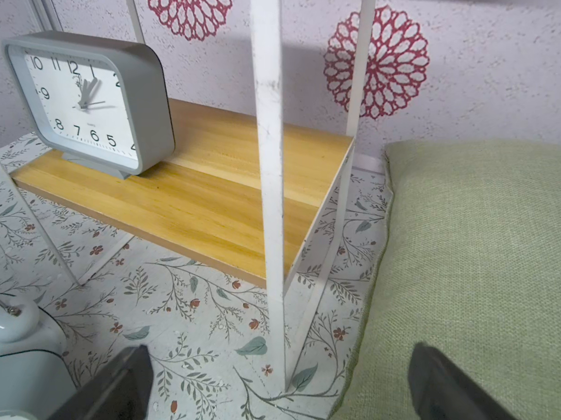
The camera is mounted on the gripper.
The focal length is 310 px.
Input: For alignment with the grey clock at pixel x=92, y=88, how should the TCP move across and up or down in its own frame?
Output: To center the grey clock at pixel x=92, y=88 on the tool axis, the gripper moves 0.165 m left and 0.043 m up.
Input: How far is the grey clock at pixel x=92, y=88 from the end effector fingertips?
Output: The Euclidean distance from the gripper fingertips to the grey clock at pixel x=92, y=88 is 0.271 m.
